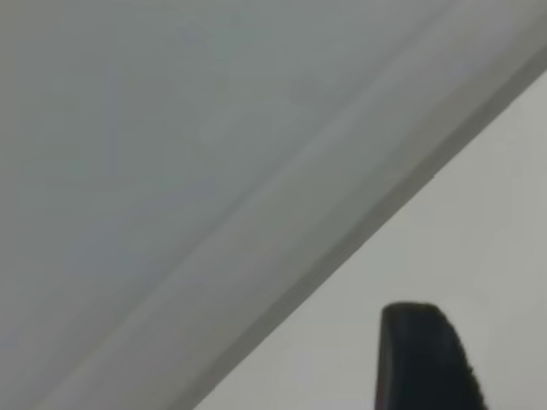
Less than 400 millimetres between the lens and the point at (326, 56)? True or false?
false

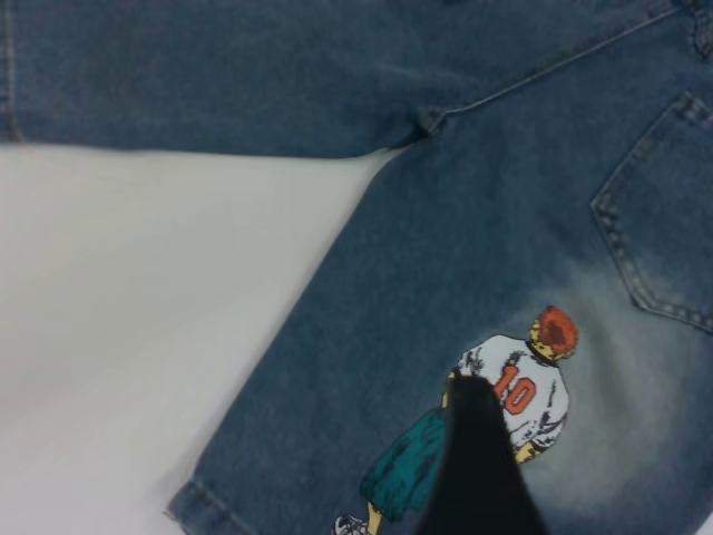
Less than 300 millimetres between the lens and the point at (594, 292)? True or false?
false

